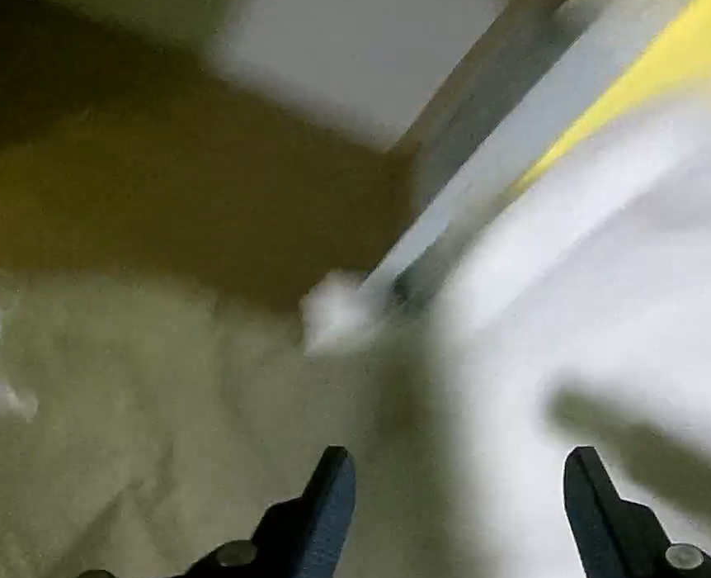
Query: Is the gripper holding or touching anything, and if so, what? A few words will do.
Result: Nothing visible between its fingers
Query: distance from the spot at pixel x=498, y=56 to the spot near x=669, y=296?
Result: 137 cm
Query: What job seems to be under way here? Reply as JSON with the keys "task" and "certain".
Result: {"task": "unclear; the gripper may be moving or approaching something", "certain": false}
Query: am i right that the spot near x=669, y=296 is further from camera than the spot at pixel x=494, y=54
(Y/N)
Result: N
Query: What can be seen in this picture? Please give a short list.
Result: Two dark gripper fingers, wrinkled greenish-grey surface, brown area, pale diagonal strip, blurry white shape, yellow patch
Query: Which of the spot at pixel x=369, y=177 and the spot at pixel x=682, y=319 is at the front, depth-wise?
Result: It looks like the spot at pixel x=682, y=319 is nearer.
